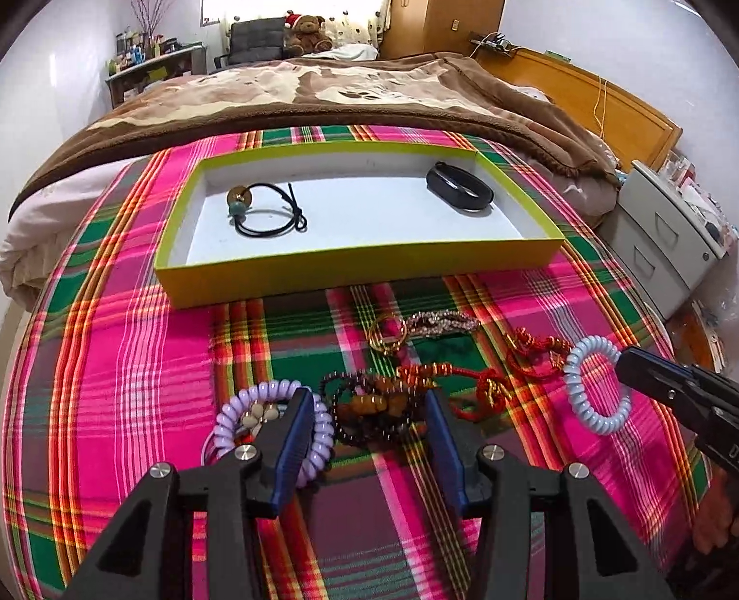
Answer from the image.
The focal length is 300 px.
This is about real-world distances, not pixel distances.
Q1. What's the length of the vector from the point at column 591, row 357 to the point at column 552, row 134?
A1. ~32.0 inches

Q2. For my depth test, please say which of the yellow-green tray seen at column 352, row 271 and the brown blanket seen at column 348, row 91 is the farther object.
A2. the brown blanket

Q3. i need the depth for the black wristband seen at column 460, row 192
A3. ~9.3 inches

Q4. what's the gap in depth from the point at column 522, row 375 to the point at column 168, row 201
A4. ~2.8 inches

Q5. Say which is more distant from the camera: the point at column 227, row 440 or the point at column 485, row 292.
A5. the point at column 485, row 292

